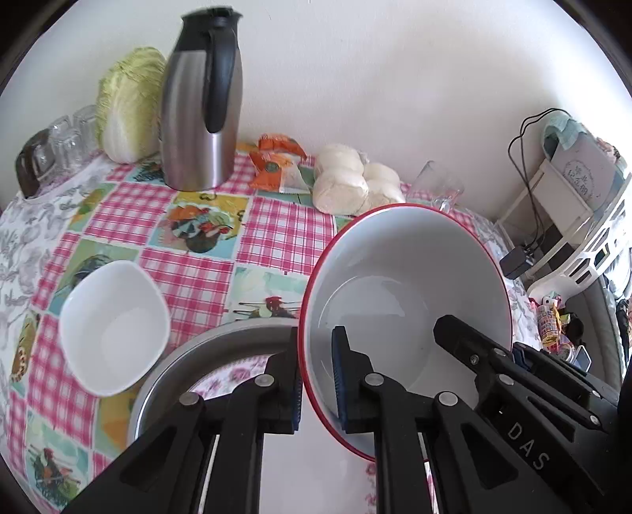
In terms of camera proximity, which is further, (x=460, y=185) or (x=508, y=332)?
(x=460, y=185)

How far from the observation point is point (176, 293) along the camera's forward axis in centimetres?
23.4

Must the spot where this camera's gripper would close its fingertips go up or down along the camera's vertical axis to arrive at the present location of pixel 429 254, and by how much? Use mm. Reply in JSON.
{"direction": "up", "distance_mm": 45}

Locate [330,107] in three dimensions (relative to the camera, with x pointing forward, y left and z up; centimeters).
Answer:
(41.1, -3.2, 33.4)

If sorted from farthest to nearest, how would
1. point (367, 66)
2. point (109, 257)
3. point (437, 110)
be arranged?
point (437, 110), point (367, 66), point (109, 257)

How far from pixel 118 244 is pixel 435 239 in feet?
1.128

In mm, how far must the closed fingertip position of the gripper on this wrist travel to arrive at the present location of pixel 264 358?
65

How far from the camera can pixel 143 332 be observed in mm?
197

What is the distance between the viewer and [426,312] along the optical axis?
14.9 cm

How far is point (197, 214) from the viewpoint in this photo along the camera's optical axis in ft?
0.982

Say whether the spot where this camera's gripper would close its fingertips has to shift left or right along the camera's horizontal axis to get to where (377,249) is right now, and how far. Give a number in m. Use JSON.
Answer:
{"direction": "right", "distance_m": 0.034}

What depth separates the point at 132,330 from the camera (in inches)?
7.62

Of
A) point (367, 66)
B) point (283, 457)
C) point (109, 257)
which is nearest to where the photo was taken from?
point (283, 457)

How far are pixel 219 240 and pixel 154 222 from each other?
0.101 metres

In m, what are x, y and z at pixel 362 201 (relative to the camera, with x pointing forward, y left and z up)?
(0.345, -0.070, 0.104)

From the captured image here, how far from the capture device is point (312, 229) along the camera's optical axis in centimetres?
33.5

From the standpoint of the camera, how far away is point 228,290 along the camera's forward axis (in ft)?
0.835

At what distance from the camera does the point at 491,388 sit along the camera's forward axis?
64 mm

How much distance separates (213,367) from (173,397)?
4.0cm

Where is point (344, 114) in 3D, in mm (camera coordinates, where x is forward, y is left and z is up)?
(424, -60, 326)

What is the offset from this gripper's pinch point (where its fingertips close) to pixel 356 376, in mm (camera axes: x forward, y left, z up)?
(-48, -16, -4)

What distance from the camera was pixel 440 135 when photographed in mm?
441

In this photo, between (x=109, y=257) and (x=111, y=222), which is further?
(x=111, y=222)

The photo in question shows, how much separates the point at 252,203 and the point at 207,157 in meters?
0.098

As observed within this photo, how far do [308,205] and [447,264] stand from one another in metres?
0.277

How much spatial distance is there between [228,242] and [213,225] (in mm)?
37

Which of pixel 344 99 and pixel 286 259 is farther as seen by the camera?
pixel 344 99
